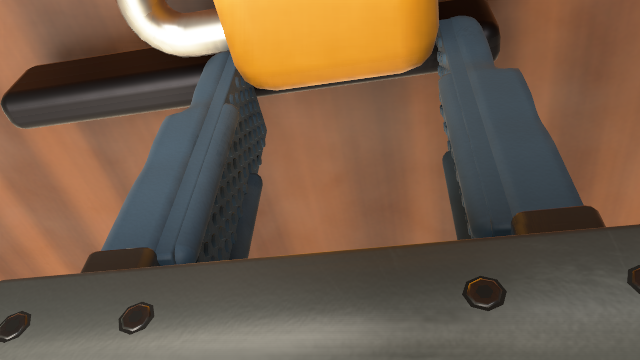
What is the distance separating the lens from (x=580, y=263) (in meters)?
0.061

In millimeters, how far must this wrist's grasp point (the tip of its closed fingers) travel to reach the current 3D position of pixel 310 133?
65

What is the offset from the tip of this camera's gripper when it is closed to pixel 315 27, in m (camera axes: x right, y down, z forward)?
(-0.008, -0.006, -0.032)

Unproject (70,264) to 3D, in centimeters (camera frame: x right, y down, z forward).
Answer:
(-13.1, 4.4, 27.8)

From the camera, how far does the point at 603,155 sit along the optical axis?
0.703 ft

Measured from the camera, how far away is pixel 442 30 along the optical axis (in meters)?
0.132

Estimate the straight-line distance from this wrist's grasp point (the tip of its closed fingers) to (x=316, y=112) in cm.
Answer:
5.7

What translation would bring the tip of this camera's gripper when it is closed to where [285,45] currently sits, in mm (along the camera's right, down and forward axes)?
(-15, -2, -29)

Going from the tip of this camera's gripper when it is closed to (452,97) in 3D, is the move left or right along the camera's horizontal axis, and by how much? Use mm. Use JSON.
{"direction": "right", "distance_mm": 21}

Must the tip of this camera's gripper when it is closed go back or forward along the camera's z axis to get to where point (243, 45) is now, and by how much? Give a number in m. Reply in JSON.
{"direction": "back", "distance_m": 0.027}

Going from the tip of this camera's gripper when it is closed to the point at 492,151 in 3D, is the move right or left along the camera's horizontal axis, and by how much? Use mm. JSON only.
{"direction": "right", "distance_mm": 24}

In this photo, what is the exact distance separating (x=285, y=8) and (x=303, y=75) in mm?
17

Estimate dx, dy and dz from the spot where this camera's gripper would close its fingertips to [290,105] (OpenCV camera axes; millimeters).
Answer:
(-19, 0, 55)

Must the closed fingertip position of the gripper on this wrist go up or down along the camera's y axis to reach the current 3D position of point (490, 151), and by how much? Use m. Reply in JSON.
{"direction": "down", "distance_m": 0.024}

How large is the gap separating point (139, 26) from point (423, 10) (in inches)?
2.96

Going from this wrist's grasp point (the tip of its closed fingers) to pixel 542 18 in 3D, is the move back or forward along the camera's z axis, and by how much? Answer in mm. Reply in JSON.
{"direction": "forward", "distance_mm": 27}

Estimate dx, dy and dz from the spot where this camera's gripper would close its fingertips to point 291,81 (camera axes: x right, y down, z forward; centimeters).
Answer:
(-1.4, 0.5, -2.1)

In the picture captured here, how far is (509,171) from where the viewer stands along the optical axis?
0.088 metres

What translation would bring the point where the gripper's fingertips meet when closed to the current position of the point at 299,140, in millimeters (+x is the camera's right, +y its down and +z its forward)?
(-16, 12, 66)

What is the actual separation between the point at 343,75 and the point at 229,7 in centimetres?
3.1
